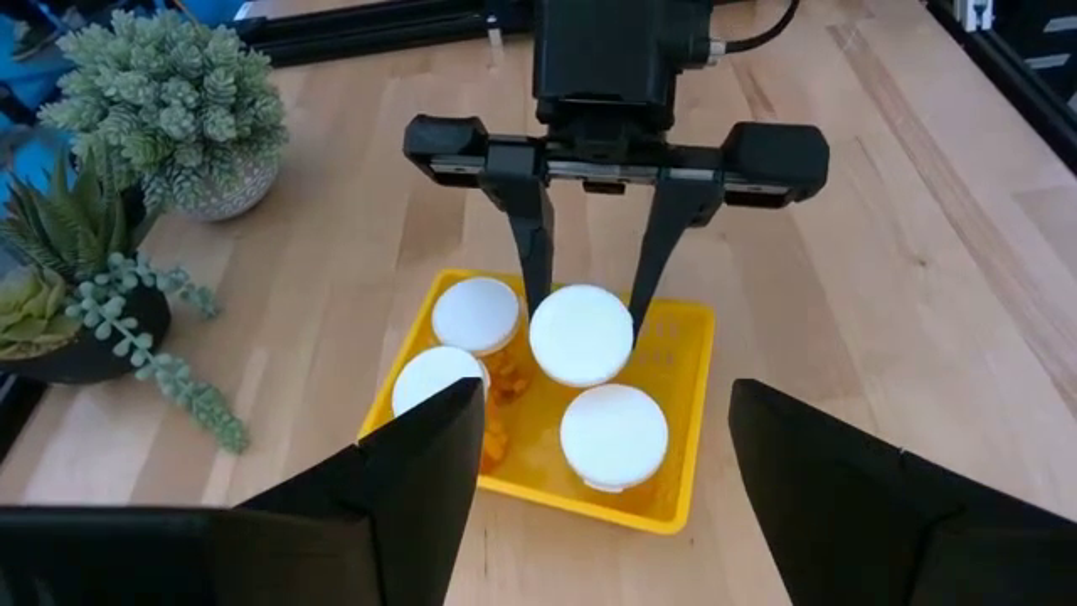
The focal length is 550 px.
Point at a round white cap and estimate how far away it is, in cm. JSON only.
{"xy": [615, 431], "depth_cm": 22.7}
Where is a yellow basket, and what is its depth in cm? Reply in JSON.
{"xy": [682, 344], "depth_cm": 28.8}
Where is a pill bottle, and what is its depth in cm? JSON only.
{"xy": [477, 318], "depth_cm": 27.0}
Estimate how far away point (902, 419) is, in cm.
28.2
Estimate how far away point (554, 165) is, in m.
0.250
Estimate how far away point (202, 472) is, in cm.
31.5
